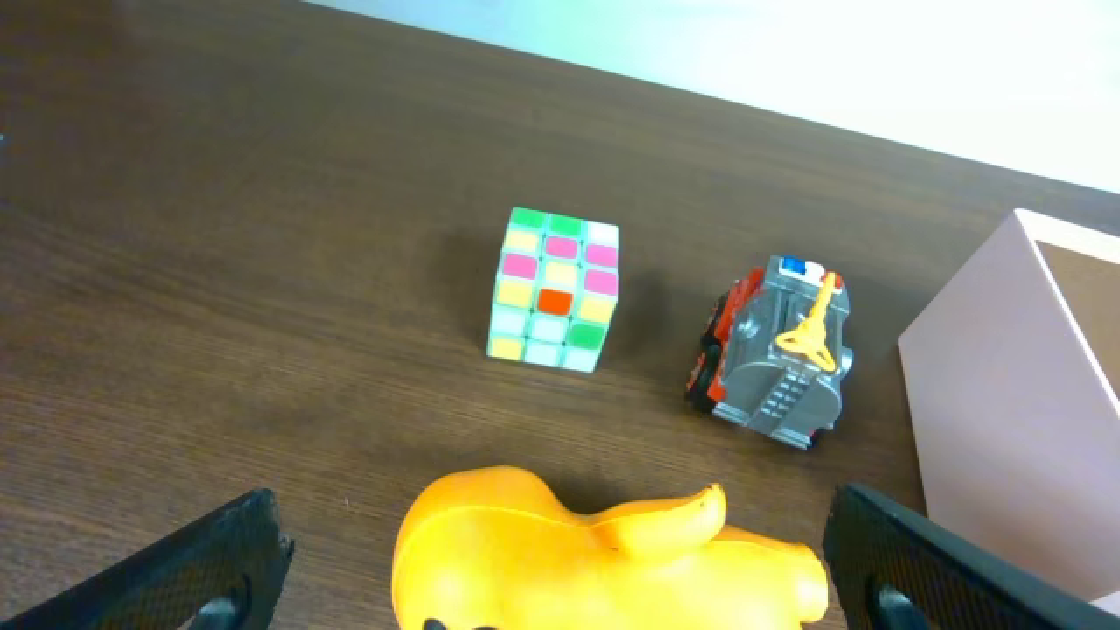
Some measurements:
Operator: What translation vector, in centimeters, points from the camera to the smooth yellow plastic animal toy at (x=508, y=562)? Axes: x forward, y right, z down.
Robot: (15.8, -1.5, 6.8)
